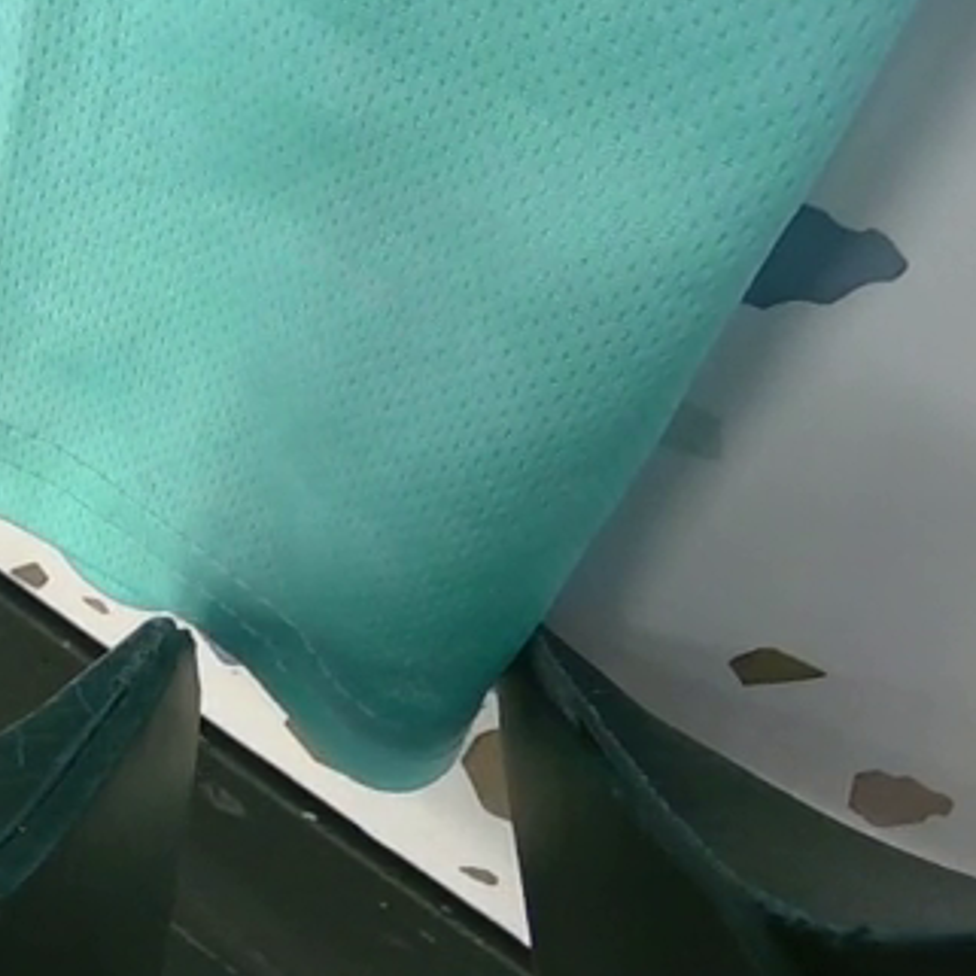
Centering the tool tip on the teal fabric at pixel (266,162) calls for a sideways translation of 0.007 m to the left.
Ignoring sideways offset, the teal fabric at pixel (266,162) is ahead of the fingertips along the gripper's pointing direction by 0.014 m.
